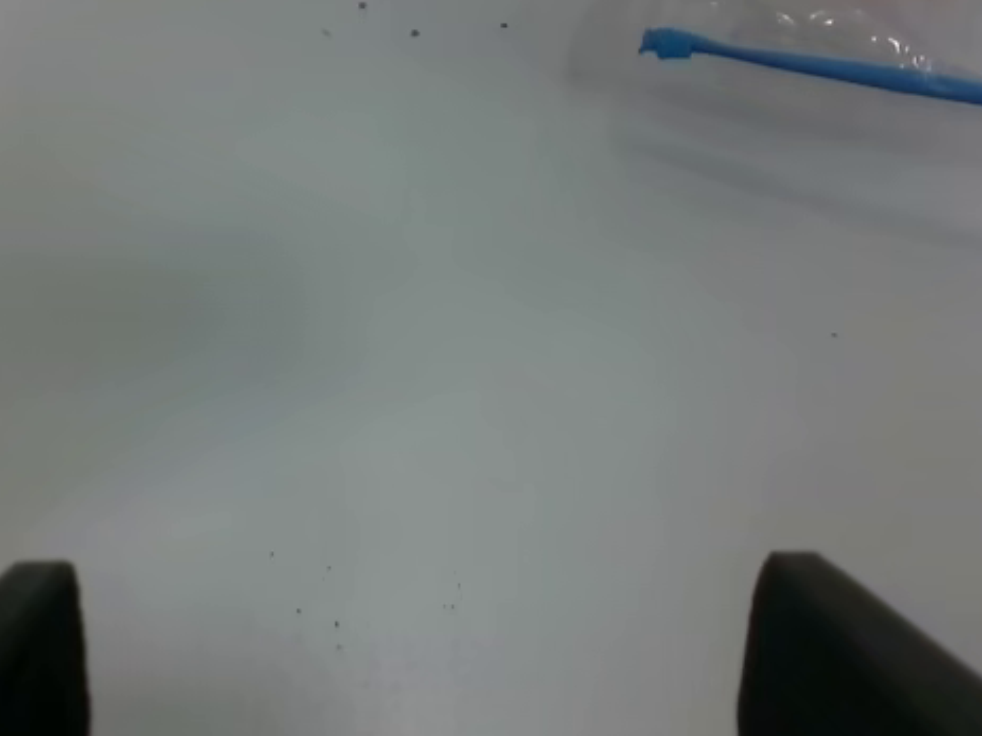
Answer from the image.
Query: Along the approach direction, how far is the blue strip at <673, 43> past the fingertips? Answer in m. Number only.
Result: 0.396
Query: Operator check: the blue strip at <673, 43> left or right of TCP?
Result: right
